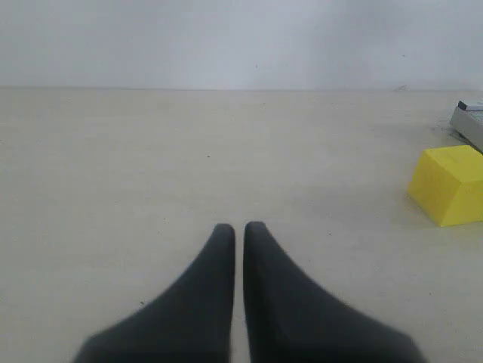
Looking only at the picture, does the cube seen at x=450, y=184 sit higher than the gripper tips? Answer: yes
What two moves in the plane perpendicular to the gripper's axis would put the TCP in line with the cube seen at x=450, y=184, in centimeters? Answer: 20.7 cm right, then 7.6 cm down
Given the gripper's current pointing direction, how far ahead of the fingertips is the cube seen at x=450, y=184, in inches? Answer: around 9.5 in
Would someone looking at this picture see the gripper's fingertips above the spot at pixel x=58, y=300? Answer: yes
